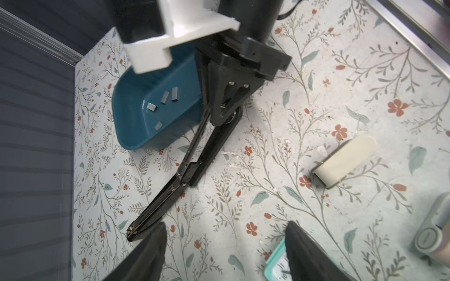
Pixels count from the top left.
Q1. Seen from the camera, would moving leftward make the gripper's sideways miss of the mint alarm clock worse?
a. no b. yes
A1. b. yes

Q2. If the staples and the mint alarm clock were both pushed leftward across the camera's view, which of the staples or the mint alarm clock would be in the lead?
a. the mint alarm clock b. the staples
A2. b. the staples

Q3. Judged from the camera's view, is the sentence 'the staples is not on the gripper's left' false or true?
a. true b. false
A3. b. false

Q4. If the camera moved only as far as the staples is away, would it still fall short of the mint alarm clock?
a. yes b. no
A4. b. no

